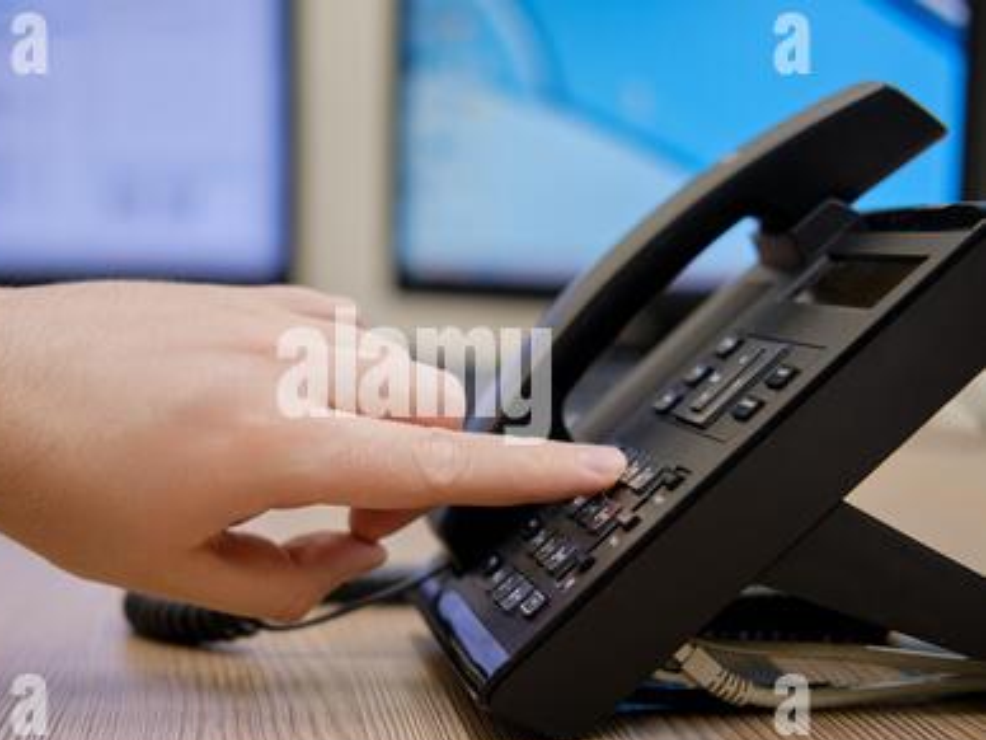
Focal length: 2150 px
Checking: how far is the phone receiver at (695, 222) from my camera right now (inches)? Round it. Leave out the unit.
27

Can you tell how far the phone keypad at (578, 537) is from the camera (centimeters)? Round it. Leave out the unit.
56

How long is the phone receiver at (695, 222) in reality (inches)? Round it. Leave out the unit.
8

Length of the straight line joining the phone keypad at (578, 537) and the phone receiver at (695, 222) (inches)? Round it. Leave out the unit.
6

